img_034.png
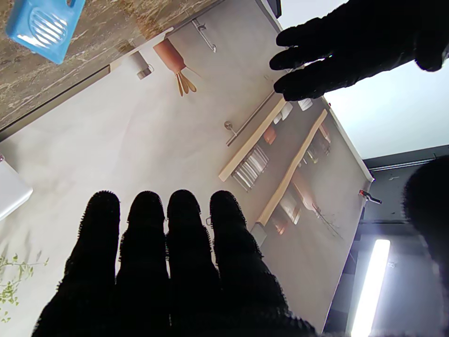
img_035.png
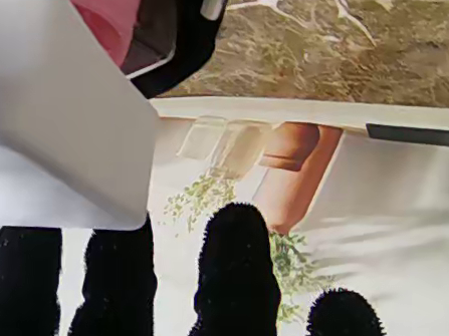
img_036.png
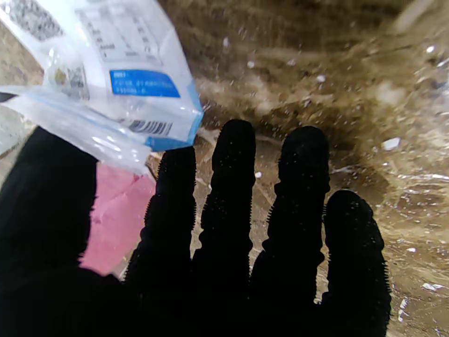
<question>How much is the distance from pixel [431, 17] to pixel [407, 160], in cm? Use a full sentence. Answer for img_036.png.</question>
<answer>Measured point to point, pixel [431, 17] and pixel [407, 160] are 5.2 cm apart.</answer>
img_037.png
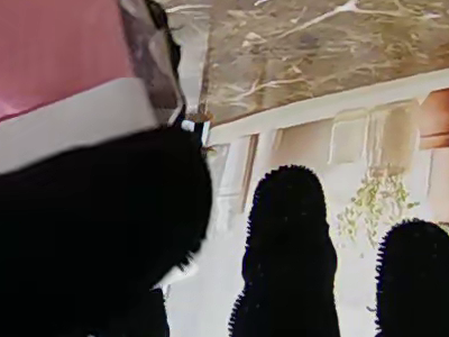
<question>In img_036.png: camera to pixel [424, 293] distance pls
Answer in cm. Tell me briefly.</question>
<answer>The distance from the camera to pixel [424, 293] is 16.3 cm.</answer>
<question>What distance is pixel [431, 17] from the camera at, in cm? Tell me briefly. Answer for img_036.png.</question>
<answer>The camera is separated from pixel [431, 17] by 7.3 cm.</answer>
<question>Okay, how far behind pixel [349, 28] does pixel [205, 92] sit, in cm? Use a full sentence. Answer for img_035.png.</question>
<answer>With pixel [349, 28] set to zero depth, pixel [205, 92] sits at 25.6 cm.</answer>
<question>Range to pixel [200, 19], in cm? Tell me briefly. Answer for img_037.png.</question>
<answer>In camera coordinates, pixel [200, 19] has a depth of 61.1 cm.</answer>
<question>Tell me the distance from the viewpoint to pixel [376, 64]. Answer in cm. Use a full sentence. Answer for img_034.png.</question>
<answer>The estimated depth of pixel [376, 64] from the camera is 22.9 cm.</answer>
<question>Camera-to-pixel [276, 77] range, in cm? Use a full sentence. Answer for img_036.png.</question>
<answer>The distance from the camera to pixel [276, 77] comes out to 10.2 cm.</answer>
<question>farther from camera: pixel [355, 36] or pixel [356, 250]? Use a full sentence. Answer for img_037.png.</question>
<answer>Of pixel [355, 36] and pixel [356, 250], the one with the larger depth is pixel [356, 250].</answer>
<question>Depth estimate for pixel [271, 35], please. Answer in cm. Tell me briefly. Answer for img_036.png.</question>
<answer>The distance between the lens and pixel [271, 35] is 9.1 cm.</answer>
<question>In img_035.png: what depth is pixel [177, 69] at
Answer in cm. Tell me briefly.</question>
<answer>Pixel [177, 69] appears at a camera distance of 14.1 cm.</answer>
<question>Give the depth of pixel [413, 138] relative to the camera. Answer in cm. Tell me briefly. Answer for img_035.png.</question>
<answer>Along the camera's viewing axis, pixel [413, 138] is 70.6 cm out.</answer>
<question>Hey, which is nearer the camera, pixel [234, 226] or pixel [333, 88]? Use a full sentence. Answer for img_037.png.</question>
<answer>Weighing pixel [234, 226] against pixel [333, 88] for camera distance, the nearer is pixel [333, 88].</answer>
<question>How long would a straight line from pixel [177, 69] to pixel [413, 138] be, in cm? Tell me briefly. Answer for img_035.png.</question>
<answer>The Euclidean distance from pixel [177, 69] to pixel [413, 138] measures 60.4 cm.</answer>
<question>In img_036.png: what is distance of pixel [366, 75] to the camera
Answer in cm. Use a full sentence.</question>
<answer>As far as I can tell, pixel [366, 75] is 8.9 cm from the camera.</answer>
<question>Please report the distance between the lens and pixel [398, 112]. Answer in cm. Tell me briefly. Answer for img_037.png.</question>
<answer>Pixel [398, 112] is at a depth of 84.0 cm.</answer>
